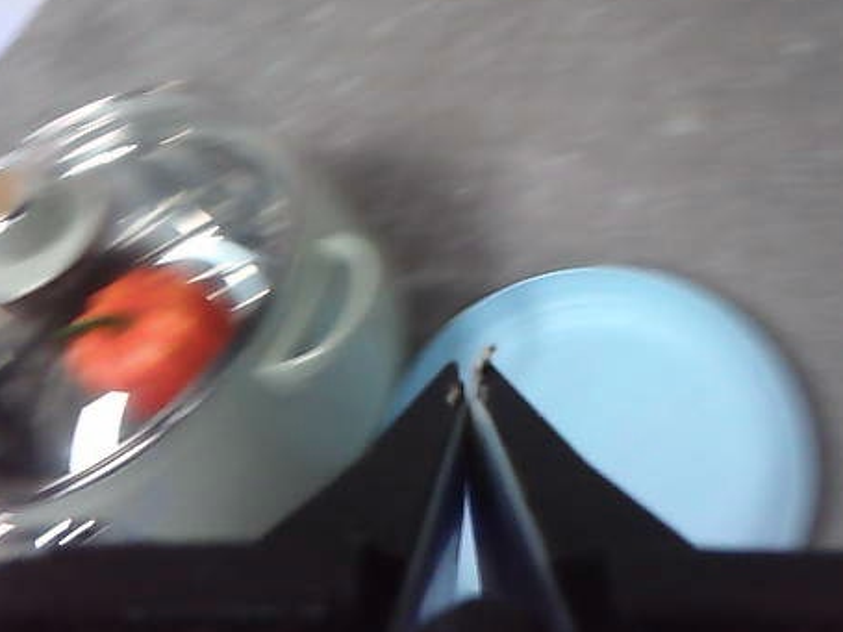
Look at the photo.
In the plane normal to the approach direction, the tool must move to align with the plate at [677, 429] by 3.9in to the right and 6.4in down.
